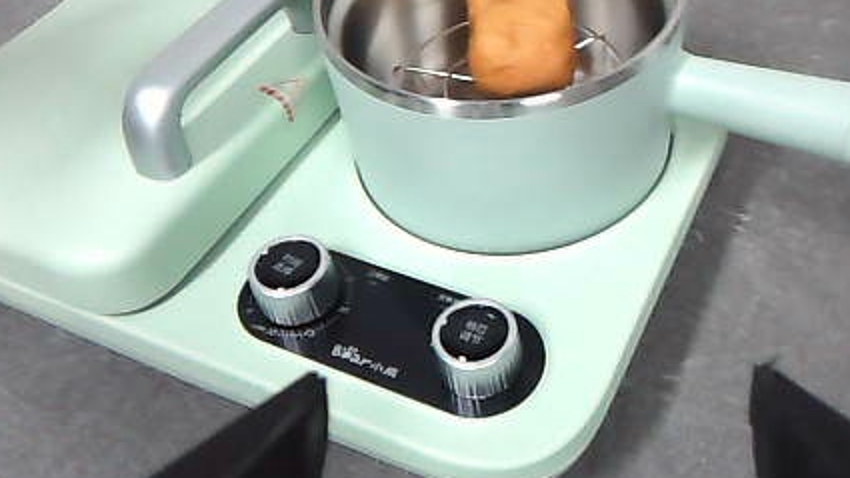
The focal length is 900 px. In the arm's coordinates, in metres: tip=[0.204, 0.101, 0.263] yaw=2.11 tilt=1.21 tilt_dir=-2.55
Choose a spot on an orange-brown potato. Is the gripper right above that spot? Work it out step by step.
Orange-brown potato: at (523, 55)
Where the gripper would land: below the image
Error right in the image ≈ -0.020 m
Error up in the image ≈ 0.238 m
Image right, in the arm's axes = (cos(yaw), sin(yaw)) = (cos(2.11), sin(2.11)) = (-0.513, 0.858)
Image up, in the arm's axes = (-sin(yaw), cos(yaw)) = (-0.858, -0.513)
Move = error right * image right + error up * image up = -0.020 * (-0.513, 0.858) + 0.238 * (-0.858, -0.513) = (-0.194, -0.139) m
Goal = tip + move = (0.204, 0.101) + (-0.194, -0.139) = (0.010, -0.038) m
Length of the move = sqrt((-0.194)^2 + (-0.139)^2) = 0.239 m
Lined up (within 0.02 m)? 0.239 >= 0.02, so no
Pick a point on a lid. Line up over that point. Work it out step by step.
Lid: at (11, 177)
Where the gripper would land: below the image
Error right in the image ≈ -0.245 m
Error up in the image ≈ 0.220 m
Image right, in the arm's axes = (cos(yaw), sin(yaw)) = (cos(2.11), sin(2.11)) = (-0.513, 0.858)
Image up, in the arm's axes = (-sin(yaw), cos(yaw)) = (-0.858, -0.513)
Move = error right * image right + error up * image up = -0.245 * (-0.513, 0.858) + 0.220 * (-0.858, -0.513) = (-0.063, -0.323) m
Goal = tip + move = (0.204, 0.101) + (-0.063, -0.323) = (0.141, -0.222) m
Length of the move = sqrt((-0.063)^2 + (-0.323)^2) = 0.329 m
Lined up to begin with (within 0.02 m)? 0.329 >= 0.02, so no
